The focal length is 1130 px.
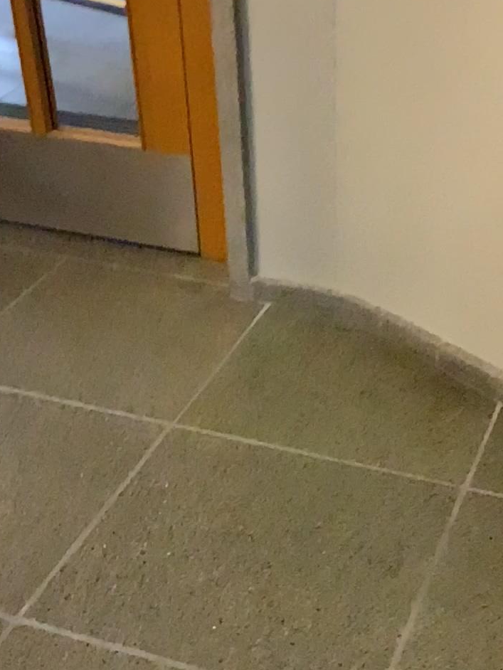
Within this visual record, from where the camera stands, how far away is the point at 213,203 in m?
3.30

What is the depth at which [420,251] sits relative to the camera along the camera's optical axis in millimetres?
2796

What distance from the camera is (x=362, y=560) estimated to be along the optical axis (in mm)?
2301

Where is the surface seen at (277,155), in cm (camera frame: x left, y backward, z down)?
(-7, -298, -47)

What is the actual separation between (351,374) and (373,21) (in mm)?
864

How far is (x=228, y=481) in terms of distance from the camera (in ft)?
8.37

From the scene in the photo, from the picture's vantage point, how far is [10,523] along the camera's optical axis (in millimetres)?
2459

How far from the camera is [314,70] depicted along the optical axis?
283 cm

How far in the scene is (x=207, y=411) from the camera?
2.80 m

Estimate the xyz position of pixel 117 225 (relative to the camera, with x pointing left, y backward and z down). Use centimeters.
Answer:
(41, -348, -33)

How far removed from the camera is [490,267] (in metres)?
2.62

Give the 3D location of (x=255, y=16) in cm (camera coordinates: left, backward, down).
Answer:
(-1, -281, -78)

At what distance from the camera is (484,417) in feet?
8.88
